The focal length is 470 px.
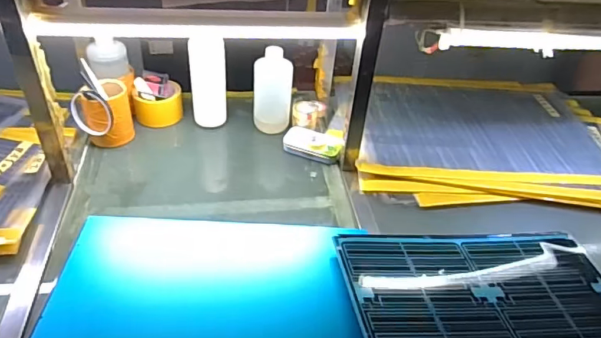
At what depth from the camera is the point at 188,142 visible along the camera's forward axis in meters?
0.98

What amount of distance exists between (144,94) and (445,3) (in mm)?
581

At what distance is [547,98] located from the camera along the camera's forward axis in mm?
1133

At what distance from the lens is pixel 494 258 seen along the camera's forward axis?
0.73m

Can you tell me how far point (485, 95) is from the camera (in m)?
1.17

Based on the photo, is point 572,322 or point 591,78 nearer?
point 572,322

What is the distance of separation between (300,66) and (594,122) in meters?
0.67

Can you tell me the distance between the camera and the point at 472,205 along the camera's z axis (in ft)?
2.79

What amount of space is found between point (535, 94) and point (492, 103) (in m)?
0.12

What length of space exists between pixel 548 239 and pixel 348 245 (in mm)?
354

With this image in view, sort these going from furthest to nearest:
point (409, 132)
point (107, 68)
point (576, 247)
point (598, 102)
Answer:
1. point (598, 102)
2. point (409, 132)
3. point (107, 68)
4. point (576, 247)

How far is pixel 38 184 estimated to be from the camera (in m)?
0.76

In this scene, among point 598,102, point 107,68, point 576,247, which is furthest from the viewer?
point 598,102

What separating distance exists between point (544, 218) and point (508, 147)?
7.75 inches

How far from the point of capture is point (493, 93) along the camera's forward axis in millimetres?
1181

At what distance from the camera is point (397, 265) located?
27.27 inches

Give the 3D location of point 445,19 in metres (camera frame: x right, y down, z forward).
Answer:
(0.220, -0.226, 0.719)

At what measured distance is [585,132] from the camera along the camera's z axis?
1.04 metres

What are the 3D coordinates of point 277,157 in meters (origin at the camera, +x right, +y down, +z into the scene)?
(-0.049, -0.024, 0.982)

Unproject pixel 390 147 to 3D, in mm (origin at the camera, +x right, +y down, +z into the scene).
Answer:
(177, -42, 928)

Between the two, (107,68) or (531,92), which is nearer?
(107,68)

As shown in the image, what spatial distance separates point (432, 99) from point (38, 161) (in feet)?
2.72

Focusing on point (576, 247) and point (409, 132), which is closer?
point (576, 247)
